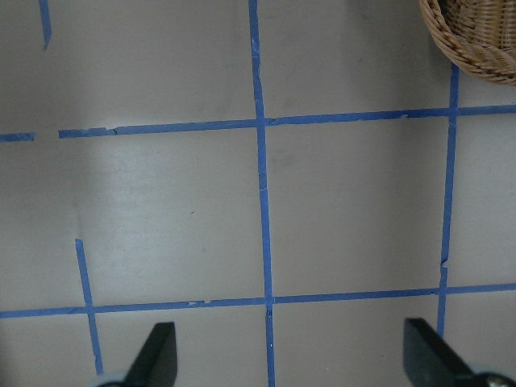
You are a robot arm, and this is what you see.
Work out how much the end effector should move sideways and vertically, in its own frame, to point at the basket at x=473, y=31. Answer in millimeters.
231mm right / 211mm up
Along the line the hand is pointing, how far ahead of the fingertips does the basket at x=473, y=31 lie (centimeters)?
29.1cm
